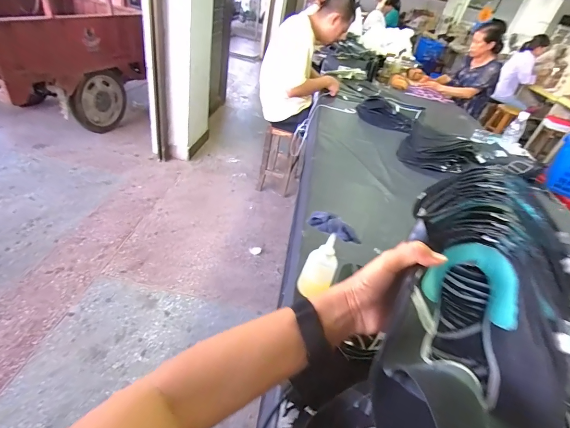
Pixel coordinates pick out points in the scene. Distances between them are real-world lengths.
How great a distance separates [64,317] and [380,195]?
1.28m

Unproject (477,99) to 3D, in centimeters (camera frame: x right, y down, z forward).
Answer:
(142.2, -84.3, 228.6)

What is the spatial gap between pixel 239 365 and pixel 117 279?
1.29 meters

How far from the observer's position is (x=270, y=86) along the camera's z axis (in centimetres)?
170.5

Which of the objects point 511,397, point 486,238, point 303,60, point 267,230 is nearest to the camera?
point 511,397

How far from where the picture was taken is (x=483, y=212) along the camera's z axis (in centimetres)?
35.2

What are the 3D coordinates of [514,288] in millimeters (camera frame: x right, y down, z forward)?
(237, 77, 320)

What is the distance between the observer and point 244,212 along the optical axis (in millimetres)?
1887

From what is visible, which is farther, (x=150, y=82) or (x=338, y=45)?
(x=338, y=45)

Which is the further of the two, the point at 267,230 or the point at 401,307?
the point at 267,230

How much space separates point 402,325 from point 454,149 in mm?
1173

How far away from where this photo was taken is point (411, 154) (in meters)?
1.26

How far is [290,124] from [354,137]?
566mm

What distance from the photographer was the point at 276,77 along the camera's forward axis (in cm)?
167.0

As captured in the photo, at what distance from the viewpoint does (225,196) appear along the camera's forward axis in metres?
1.96

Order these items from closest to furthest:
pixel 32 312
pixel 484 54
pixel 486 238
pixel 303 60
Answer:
pixel 486 238
pixel 32 312
pixel 303 60
pixel 484 54

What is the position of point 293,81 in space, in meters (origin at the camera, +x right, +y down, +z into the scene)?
(0.045, -0.707, 1.645)

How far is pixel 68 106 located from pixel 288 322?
2.45 meters

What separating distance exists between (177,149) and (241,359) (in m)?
2.10

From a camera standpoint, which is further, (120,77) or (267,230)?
(120,77)

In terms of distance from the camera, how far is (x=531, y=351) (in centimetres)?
28.2

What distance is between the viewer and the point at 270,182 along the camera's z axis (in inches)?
82.46

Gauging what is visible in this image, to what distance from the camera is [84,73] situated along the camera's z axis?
2.03m
